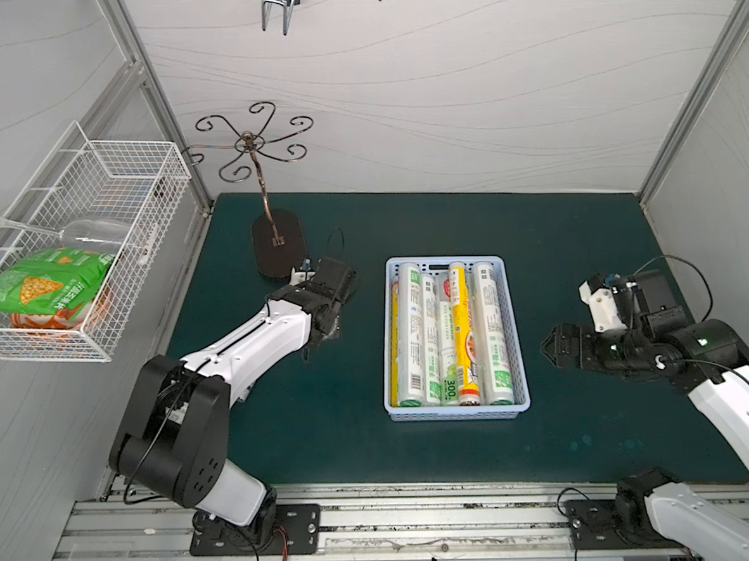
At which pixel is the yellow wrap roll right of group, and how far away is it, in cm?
(394, 285), 101.9 cm
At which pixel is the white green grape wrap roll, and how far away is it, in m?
(432, 287), 1.008 m
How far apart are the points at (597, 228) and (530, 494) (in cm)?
65.3
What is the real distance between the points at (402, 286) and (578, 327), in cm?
39.6
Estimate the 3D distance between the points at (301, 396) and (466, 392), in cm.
31.4
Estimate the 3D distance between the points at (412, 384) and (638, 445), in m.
0.424
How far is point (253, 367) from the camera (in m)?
0.522
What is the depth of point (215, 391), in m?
0.446
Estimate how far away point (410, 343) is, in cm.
87.3
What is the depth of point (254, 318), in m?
0.581
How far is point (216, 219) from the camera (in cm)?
118.4
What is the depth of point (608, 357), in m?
0.640
